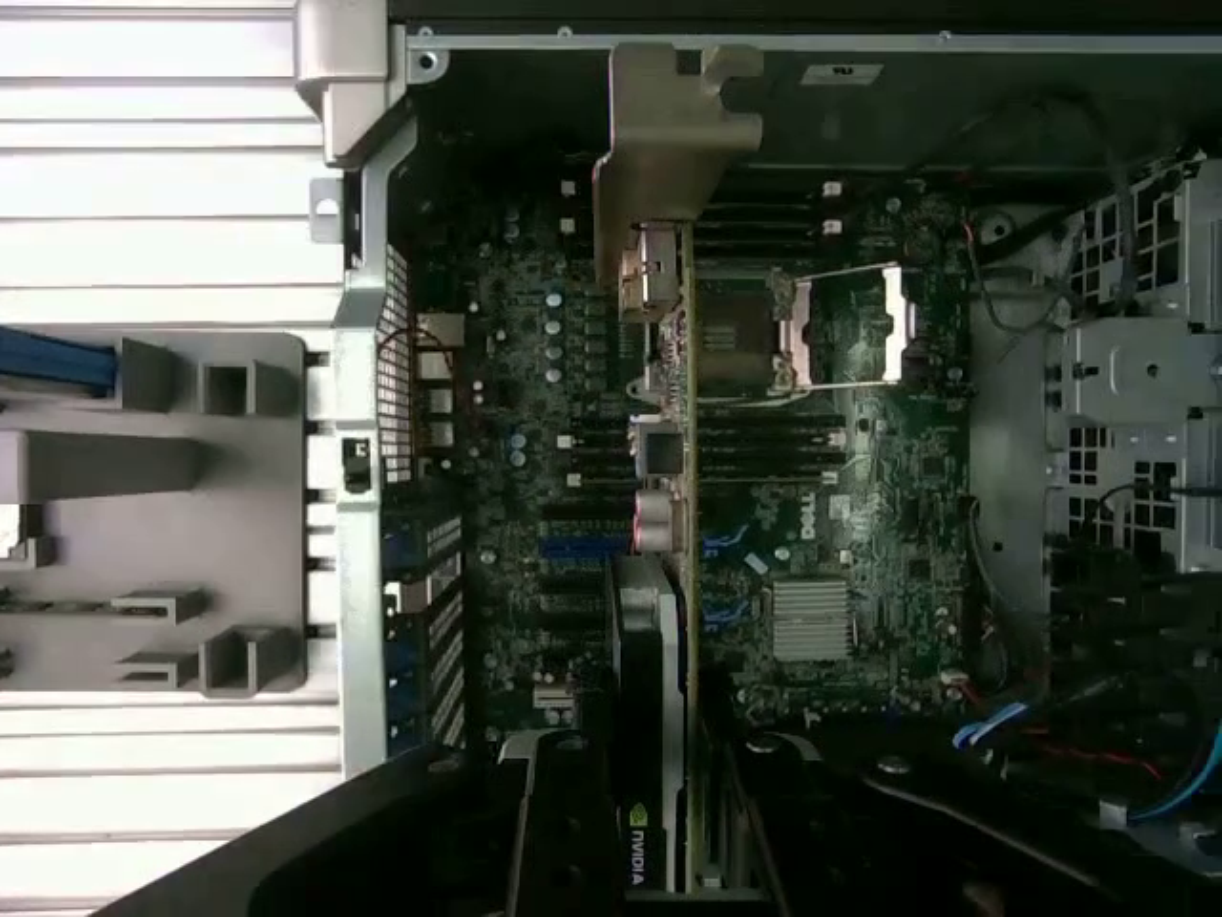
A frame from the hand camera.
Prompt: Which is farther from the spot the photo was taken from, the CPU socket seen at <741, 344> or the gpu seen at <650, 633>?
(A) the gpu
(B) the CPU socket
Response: B

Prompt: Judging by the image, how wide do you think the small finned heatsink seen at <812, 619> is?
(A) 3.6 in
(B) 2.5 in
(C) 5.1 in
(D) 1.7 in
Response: D

